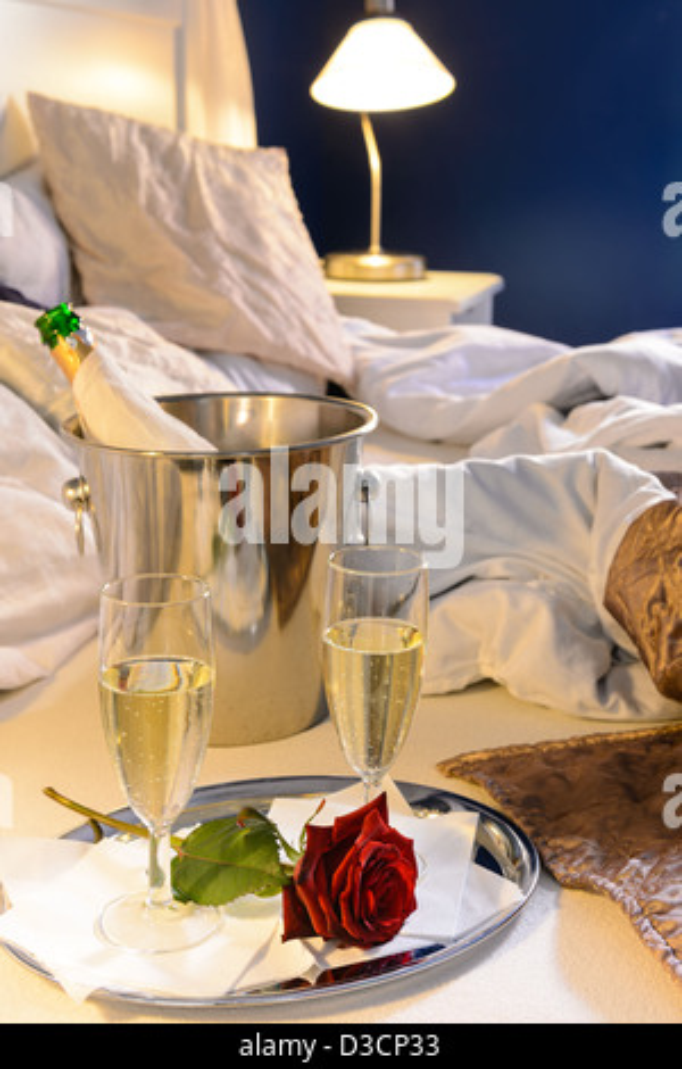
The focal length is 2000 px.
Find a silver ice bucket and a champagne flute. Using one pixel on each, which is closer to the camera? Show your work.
Silver ice bucket: at (237, 535), depth ≈ 126.7 cm
Champagne flute: at (157, 738), depth ≈ 102.0 cm
Depths: 102.0 < 126.7
Answer: champagne flute
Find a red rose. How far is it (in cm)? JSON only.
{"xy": [353, 881], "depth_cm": 101.8}
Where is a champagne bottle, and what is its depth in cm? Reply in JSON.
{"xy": [110, 392], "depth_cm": 130.6}
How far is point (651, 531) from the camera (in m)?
1.348
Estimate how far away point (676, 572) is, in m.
1.299
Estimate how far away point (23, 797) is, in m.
1.221
